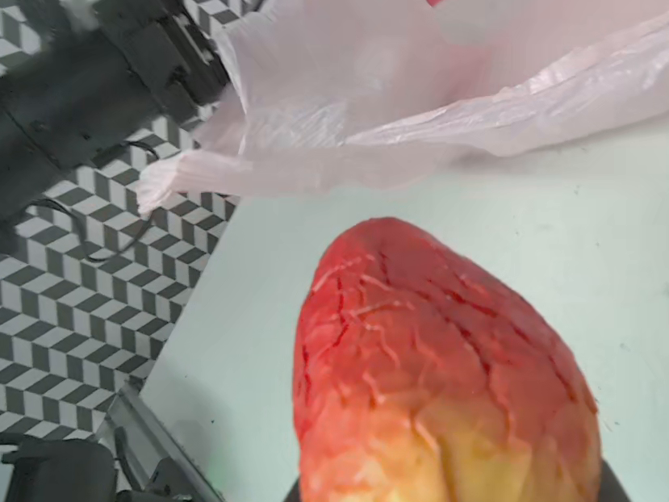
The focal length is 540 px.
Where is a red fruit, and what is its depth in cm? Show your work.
Location: (438, 391)
Edges: (300, 444), (596, 419)
Size in pixels = √((596 − 300)² + (444 − 419)²) = 297 px
Actual size ≈ 4.3 cm
Depth = focal length × actual size / size in pixels = 540 × 4.3 / 297 = 7.8 cm
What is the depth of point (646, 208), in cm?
31.2
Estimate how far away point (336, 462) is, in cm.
7.0
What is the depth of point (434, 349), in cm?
7.7
